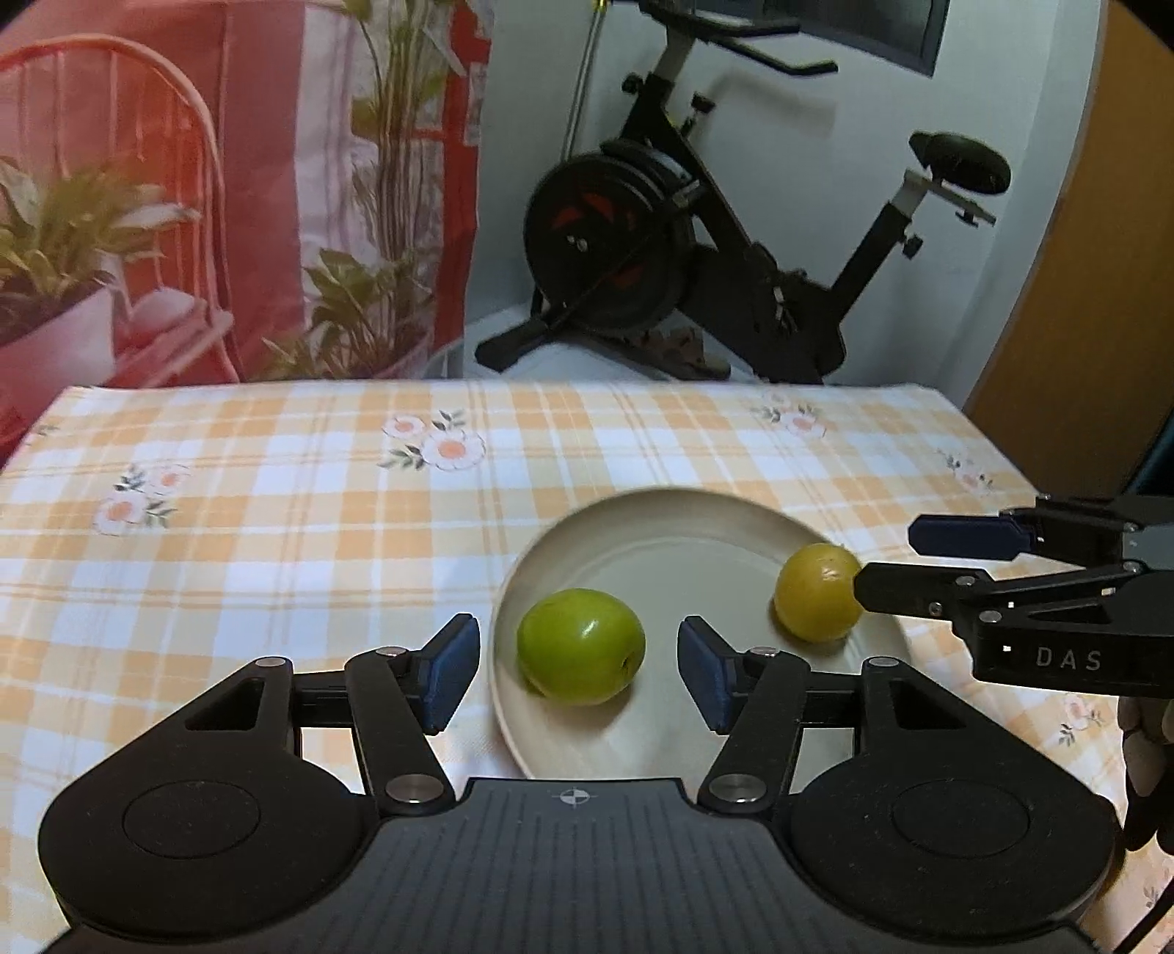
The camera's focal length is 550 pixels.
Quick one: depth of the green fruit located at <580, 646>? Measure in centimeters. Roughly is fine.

It's about 19 centimeters away.

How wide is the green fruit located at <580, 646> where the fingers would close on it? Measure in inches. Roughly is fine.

About 2 inches.

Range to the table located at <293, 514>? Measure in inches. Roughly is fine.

About 10 inches from the camera.

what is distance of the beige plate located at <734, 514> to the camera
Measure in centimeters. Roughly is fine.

It's 28 centimeters away.

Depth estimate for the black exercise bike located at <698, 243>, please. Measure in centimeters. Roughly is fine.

Looks like 113 centimeters.

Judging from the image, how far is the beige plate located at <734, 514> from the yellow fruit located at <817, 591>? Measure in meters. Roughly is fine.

About 0.07 meters.

